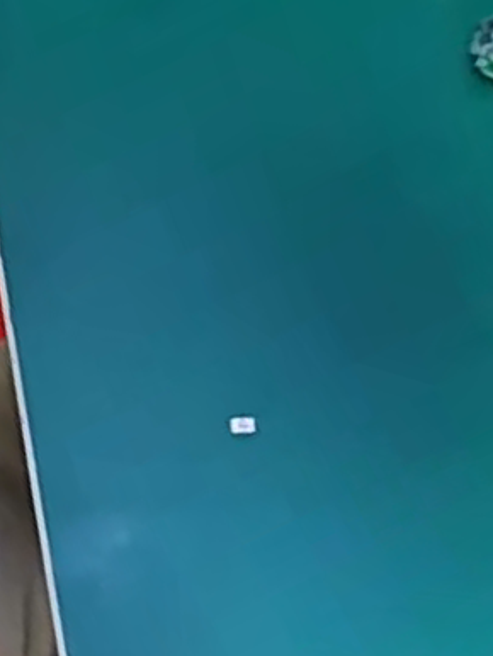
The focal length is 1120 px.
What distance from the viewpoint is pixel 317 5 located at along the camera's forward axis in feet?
1.286

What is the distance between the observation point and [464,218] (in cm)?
36.8

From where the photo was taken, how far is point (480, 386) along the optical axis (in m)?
0.351

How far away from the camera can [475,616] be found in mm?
324

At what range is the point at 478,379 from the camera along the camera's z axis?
1.155 feet

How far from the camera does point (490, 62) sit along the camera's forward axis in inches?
15.02

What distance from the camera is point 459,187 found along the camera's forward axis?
371 mm
